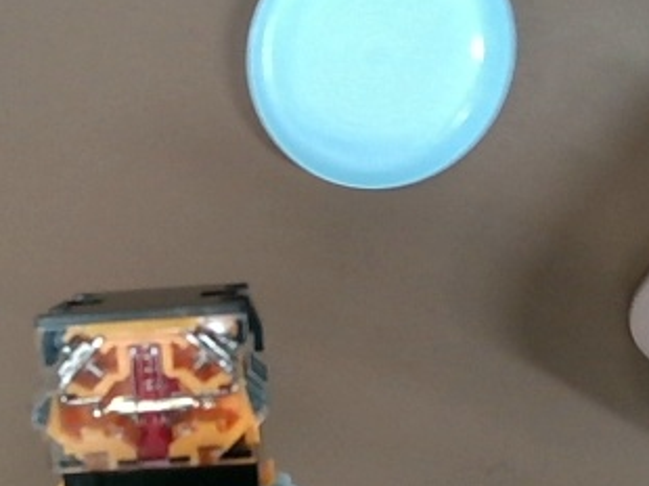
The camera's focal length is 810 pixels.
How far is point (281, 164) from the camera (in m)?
0.604
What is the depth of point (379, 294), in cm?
64.5
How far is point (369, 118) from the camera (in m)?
0.591
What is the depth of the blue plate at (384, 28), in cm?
57.2
